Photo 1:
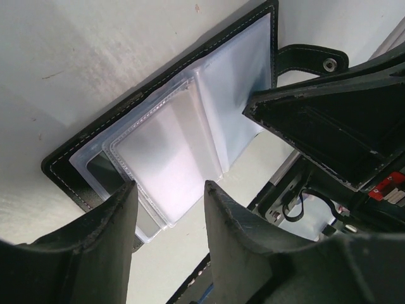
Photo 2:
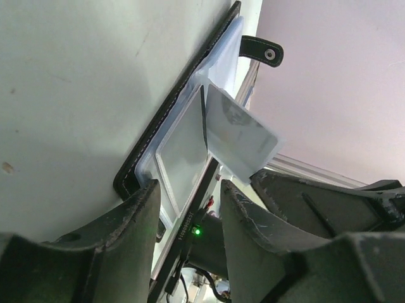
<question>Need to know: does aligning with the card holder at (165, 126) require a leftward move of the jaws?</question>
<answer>Yes.</answer>
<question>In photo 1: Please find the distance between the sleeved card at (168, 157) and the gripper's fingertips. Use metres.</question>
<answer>0.022m from the fingertips.</answer>
